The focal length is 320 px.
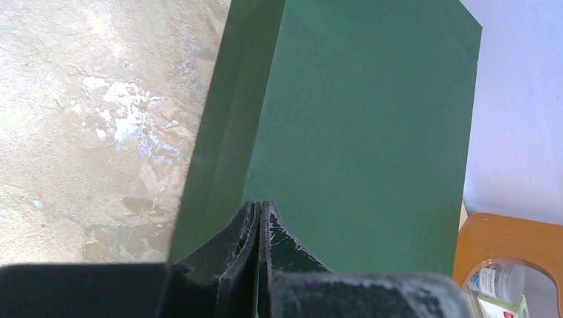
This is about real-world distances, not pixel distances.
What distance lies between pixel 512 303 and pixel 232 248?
0.530 metres

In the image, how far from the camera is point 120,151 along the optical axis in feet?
0.679

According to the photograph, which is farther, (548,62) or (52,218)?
(548,62)

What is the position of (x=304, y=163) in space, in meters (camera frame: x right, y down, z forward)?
(0.014, 0.003, 0.192)

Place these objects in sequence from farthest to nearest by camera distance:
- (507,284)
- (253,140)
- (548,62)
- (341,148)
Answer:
(507,284) → (548,62) → (341,148) → (253,140)

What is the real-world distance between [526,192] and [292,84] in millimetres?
442

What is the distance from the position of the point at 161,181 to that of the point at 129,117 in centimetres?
4.8

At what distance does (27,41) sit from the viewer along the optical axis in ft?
0.575

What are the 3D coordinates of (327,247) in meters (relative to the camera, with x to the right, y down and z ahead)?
(0.029, 0.055, 0.202)

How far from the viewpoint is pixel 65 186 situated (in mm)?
190

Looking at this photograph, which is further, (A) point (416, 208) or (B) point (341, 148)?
(A) point (416, 208)

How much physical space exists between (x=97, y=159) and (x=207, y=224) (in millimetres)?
81

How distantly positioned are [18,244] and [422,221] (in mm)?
274

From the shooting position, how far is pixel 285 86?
18.3cm

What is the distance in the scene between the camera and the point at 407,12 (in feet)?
0.820

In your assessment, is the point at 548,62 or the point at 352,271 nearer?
the point at 352,271

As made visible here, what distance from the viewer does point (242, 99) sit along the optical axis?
19.6 centimetres

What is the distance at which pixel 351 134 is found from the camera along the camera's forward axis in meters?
0.212

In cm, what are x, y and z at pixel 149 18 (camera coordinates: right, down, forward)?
(-9.0, -9.5, 21.4)

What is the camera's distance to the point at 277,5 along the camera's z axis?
0.618 ft

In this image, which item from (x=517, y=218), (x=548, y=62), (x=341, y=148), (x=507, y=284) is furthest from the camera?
(x=517, y=218)

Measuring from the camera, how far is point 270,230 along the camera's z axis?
0.341 ft
